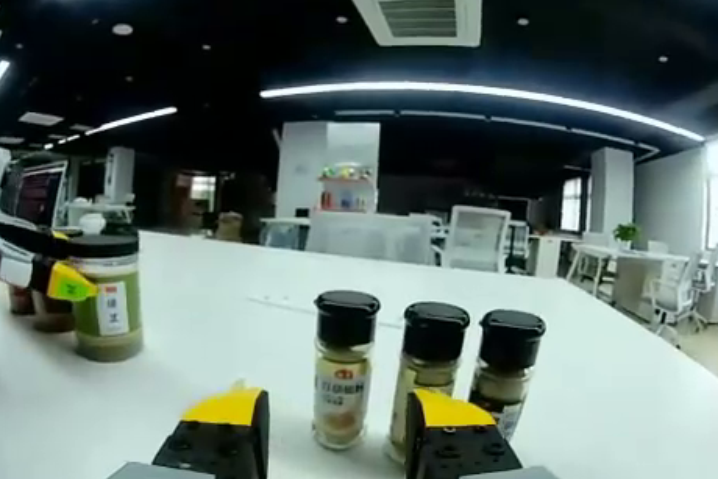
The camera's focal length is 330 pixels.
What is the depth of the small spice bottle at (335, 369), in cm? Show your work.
Actual size: about 3.5 cm
Endpoints: (315, 369), (370, 370)
Size in the image = sqrt((370 - 315)^2 + (370 - 369)^2) = 55 px
Depth = focal length * actual size / size in the image = 330 * 3.5 / 55 = 21.0 cm
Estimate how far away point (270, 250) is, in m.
1.123
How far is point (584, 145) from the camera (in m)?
4.644
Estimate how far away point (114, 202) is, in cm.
465.5
